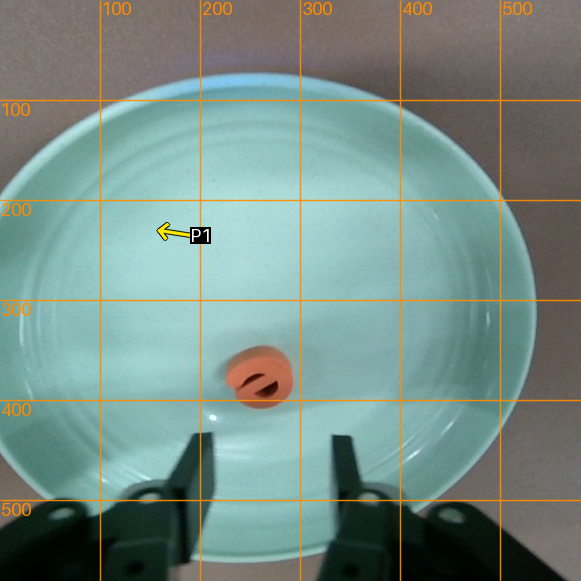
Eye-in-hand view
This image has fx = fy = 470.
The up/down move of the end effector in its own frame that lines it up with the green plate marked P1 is 0.08 m up.
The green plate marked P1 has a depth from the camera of 0.16 m.
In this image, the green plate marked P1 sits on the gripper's left.
